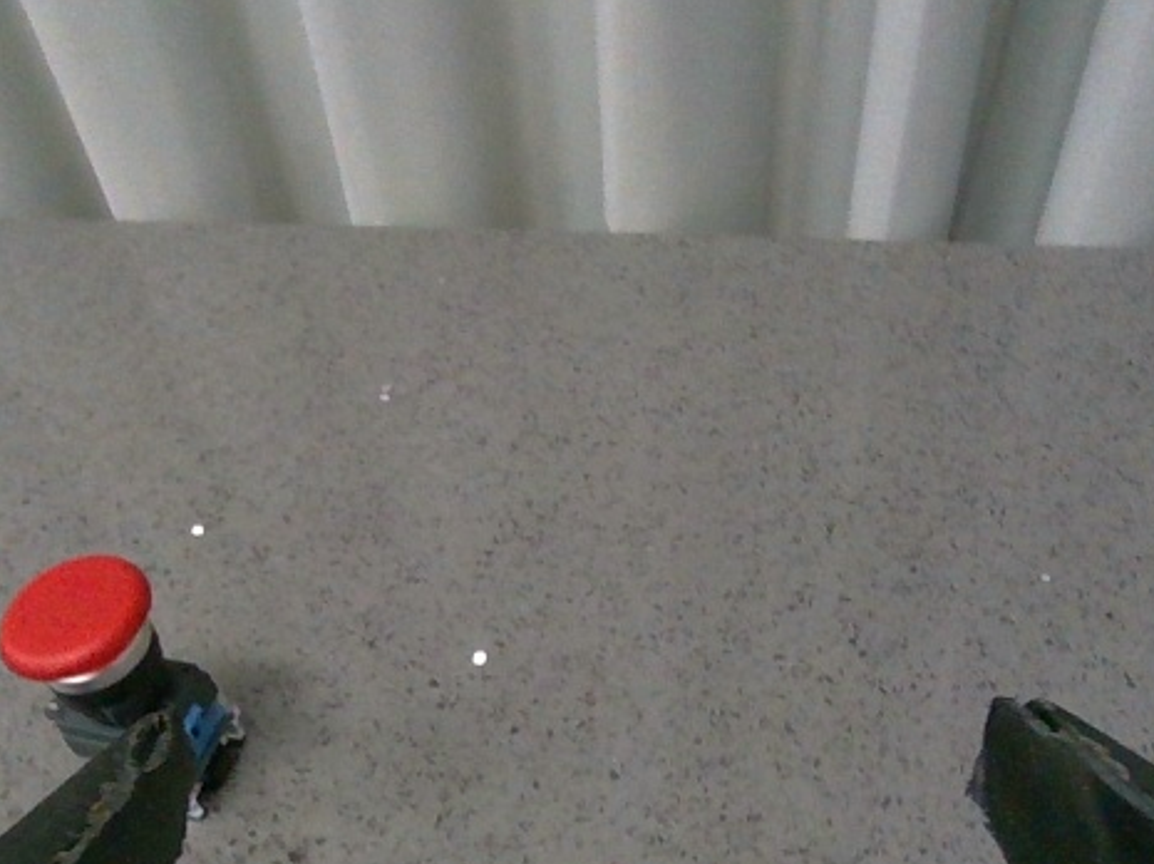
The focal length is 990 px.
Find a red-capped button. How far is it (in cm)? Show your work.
Location: (80, 614)
Edge pixels: (4, 655), (148, 582)
Size in pixels = sqrt((148 - 4)^2 + (655 - 582)^2) = 161 px
Actual size ≈ 3.7 cm
Distance = focal length * actual size / size in pixels = 990 * 3.7 / 161 = 22.8 cm
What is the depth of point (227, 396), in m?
0.438
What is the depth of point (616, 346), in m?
0.425
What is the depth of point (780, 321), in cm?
42.0
